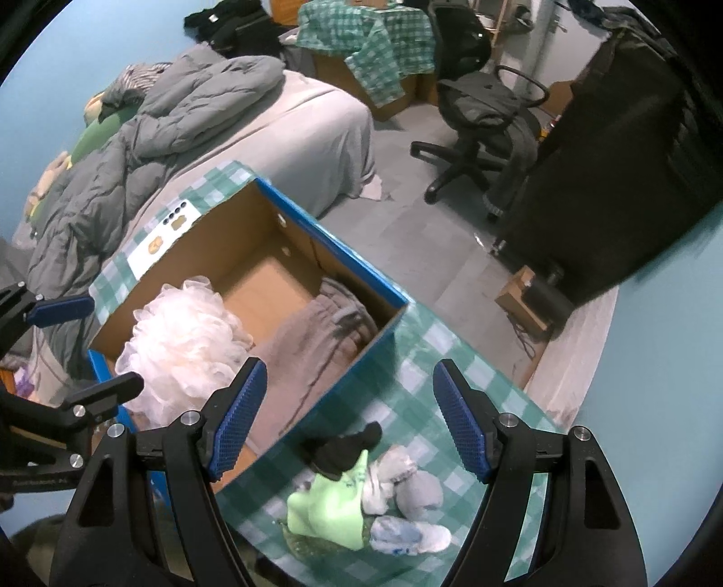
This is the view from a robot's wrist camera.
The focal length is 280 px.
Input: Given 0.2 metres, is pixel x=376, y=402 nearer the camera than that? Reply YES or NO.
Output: NO
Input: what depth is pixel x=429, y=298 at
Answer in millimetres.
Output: about 1047 millimetres
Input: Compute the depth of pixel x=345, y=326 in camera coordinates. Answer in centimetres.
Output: about 27.7 centimetres
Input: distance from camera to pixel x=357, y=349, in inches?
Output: about 11.3 inches
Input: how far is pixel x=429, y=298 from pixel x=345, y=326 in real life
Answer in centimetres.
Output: about 83.0 centimetres
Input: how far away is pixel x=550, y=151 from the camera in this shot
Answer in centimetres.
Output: about 64.6 centimetres
